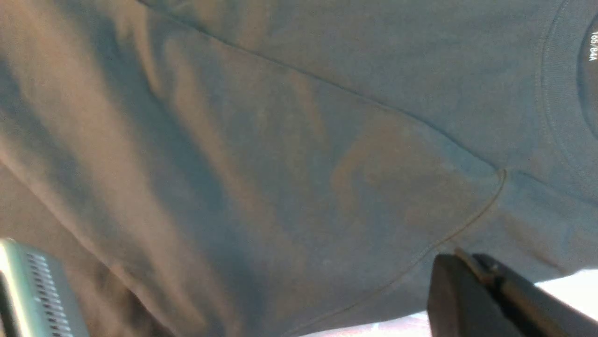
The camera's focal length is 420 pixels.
- Find the depth of the surface at (568, 129).
- 266 mm
- Now find how far the surface at (502, 286) is from the surface at (465, 284).
- 8 mm
- Tell me how far into the scene the surface at (523, 154) sits, measured from the camera.
- 269 mm
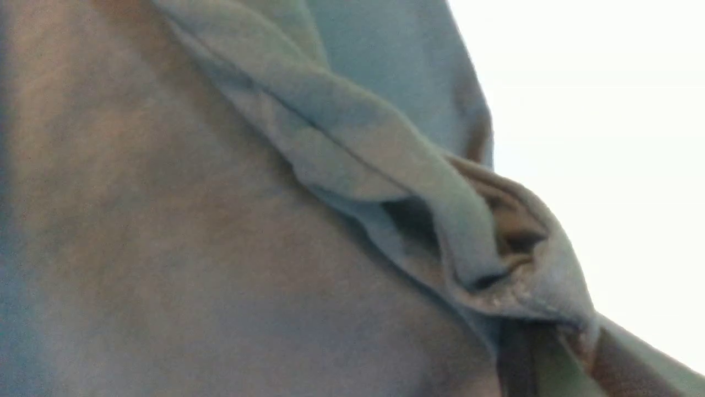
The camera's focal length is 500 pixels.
- Find the depth of the surface at (530, 359).
- 88 mm
- Now find how far the surface at (530, 359) is from the surface at (497, 129).
- 144 mm
- Tell me how far into the scene the surface at (531, 113) sits, measured from the camera.
- 221 mm
